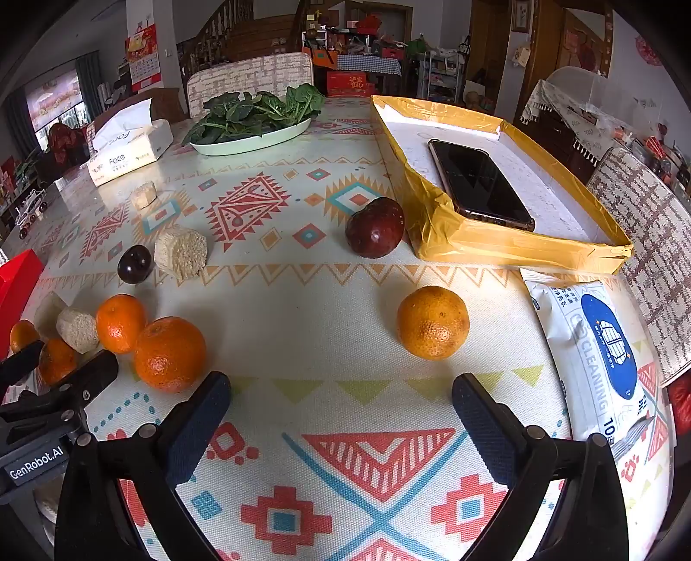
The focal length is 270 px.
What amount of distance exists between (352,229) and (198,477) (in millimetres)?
151

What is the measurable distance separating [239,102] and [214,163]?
9.7 centimetres

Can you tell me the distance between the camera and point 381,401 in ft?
0.364

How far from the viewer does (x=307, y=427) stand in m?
0.104

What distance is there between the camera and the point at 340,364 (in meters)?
0.122

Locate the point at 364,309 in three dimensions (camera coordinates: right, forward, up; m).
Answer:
(0.012, 0.140, -0.006)

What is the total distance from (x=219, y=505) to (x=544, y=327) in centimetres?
19.4

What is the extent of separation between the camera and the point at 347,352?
0.125 metres

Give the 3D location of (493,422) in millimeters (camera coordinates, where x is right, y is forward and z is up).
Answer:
(50, 71, -41)

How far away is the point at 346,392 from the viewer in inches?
4.47

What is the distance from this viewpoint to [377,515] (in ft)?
0.263

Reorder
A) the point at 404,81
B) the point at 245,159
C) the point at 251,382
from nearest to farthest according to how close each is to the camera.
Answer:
the point at 251,382 → the point at 245,159 → the point at 404,81

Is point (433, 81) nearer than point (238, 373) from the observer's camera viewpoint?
No

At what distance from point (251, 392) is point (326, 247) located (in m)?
0.099

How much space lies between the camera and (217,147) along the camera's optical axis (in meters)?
0.252

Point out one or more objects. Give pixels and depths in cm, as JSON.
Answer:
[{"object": "red-and-teal geometric tablecloth", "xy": [302, 302], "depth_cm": 14.2}]

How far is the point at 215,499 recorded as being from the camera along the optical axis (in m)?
0.080
